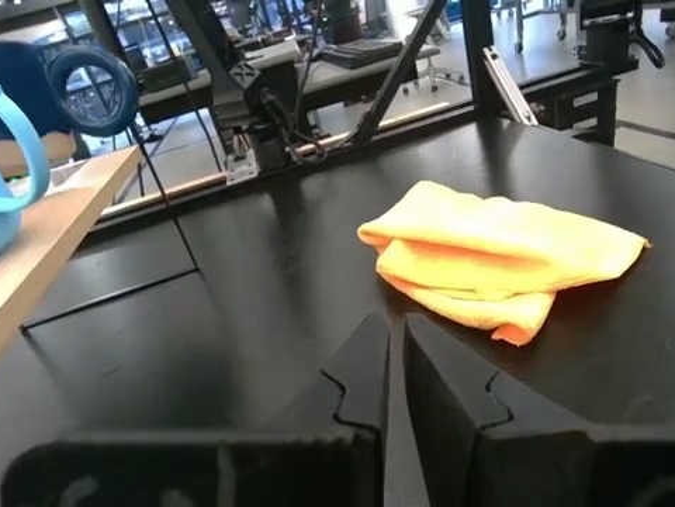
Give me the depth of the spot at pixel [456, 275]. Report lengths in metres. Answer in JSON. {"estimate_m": 0.332}
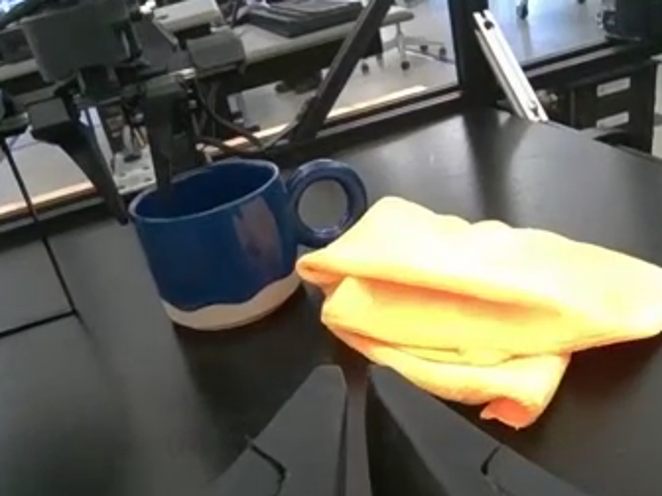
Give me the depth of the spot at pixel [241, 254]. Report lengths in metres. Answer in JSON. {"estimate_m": 0.398}
